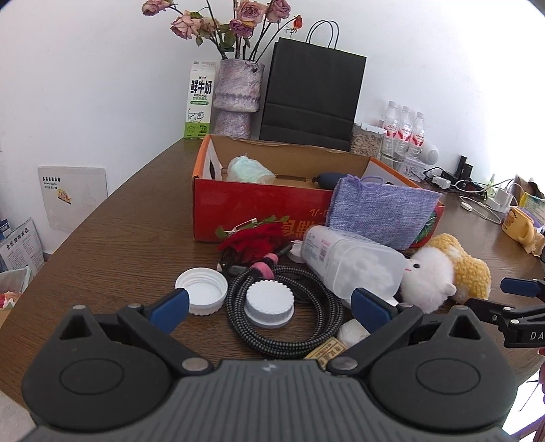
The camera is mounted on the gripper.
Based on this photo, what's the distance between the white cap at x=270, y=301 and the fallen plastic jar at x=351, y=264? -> I'd say 6.7 cm.
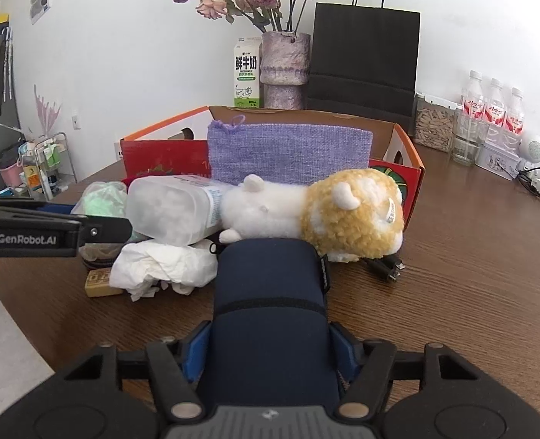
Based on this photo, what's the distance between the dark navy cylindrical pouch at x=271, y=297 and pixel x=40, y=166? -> I'd say 180.6 cm.
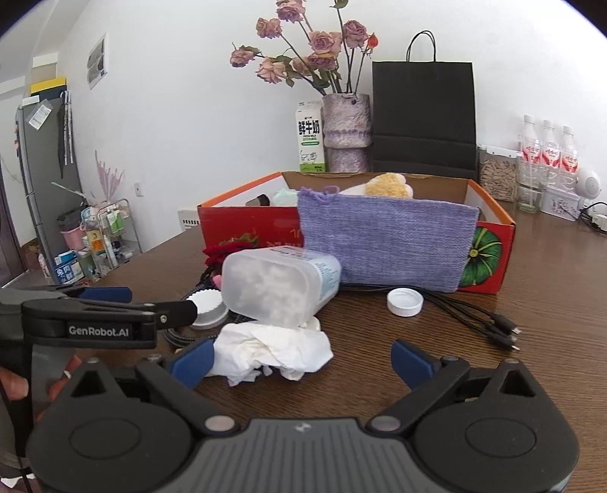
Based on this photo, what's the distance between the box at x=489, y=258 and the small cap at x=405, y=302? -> I'd say 9.0 cm.
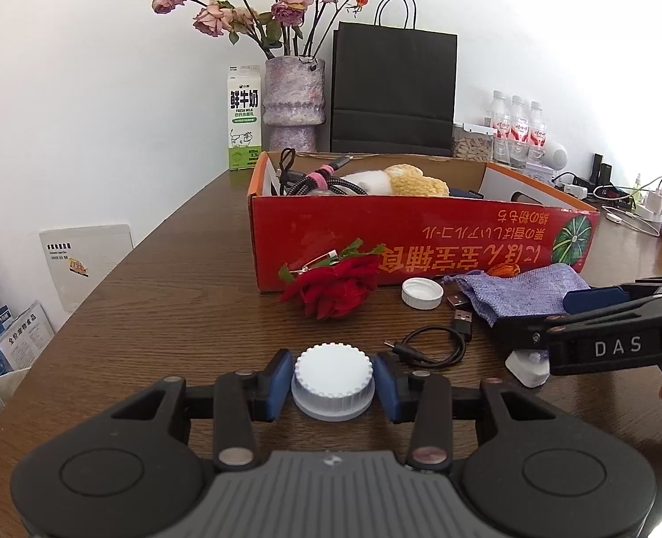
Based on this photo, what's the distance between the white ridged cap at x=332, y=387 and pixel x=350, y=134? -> I'd say 60.0 cm.
